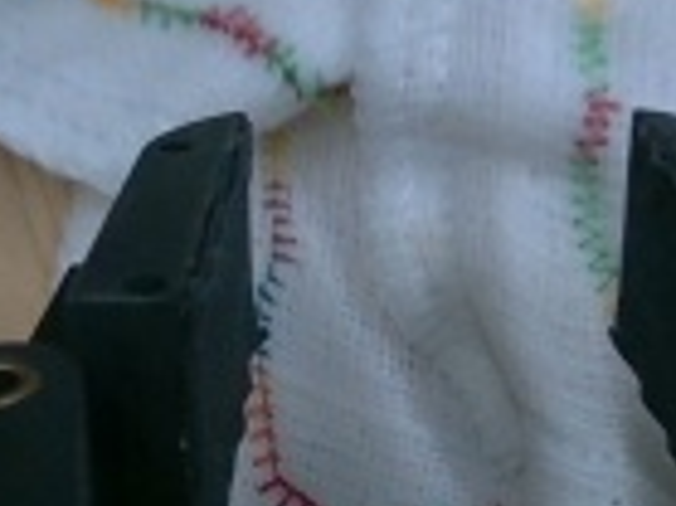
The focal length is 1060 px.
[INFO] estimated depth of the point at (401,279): 13.8 cm
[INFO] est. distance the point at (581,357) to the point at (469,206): 2.3 cm
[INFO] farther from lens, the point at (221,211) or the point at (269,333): the point at (269,333)
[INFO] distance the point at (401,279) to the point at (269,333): 1.8 cm
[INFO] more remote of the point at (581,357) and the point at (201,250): the point at (581,357)
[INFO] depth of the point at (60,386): 6.9 cm
